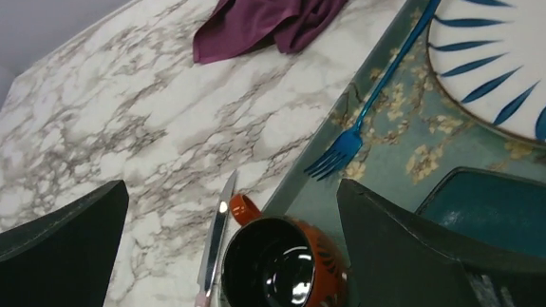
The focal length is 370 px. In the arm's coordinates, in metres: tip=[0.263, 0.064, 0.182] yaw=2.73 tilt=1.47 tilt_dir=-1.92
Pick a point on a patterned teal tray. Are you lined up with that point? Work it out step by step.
Patterned teal tray: at (419, 138)
Going straight down, the gripper lands at: (364, 275)
Offset right in the picture ≈ 0.063 m
Offset up in the picture ≈ 0.091 m
Picture right, in the arm's axes = (cos(yaw), sin(yaw)) = (cos(2.73), sin(2.73)) = (-0.916, 0.400)
Picture up, in the arm's axes = (-sin(yaw), cos(yaw)) = (-0.400, -0.916)
Move = offset right * picture right + offset up * picture up = 0.063 * (-0.916, 0.400) + 0.091 * (-0.400, -0.916) = (-0.094, -0.058) m
Target = tip + move = (0.263, 0.064) + (-0.094, -0.058) = (0.169, 0.006) m
Length of the move = sqrt((-0.094)^2 + (-0.058)^2) = 0.110 m
Lined up (within 0.02 m)? 0.110 >= 0.02, so no
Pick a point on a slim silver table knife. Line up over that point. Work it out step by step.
Slim silver table knife: at (216, 228)
Going straight down, the gripper lands at: (364, 275)
Offset right in the picture ≈ -0.133 m
Offset up in the picture ≈ 0.062 m
Picture right, in the arm's axes = (cos(yaw), sin(yaw)) = (cos(2.73), sin(2.73)) = (-0.916, 0.400)
Picture up, in the arm's axes = (-sin(yaw), cos(yaw)) = (-0.400, -0.916)
Move = offset right * picture right + offset up * picture up = -0.133 * (-0.916, 0.400) + 0.062 * (-0.400, -0.916) = (0.097, -0.110) m
Target = tip + move = (0.263, 0.064) + (0.097, -0.110) = (0.360, -0.046) m
Length of the move = sqrt(0.097^2 + (-0.110)^2) = 0.147 m
Already lined up (within 0.02 m)? 0.147 >= 0.02, so no
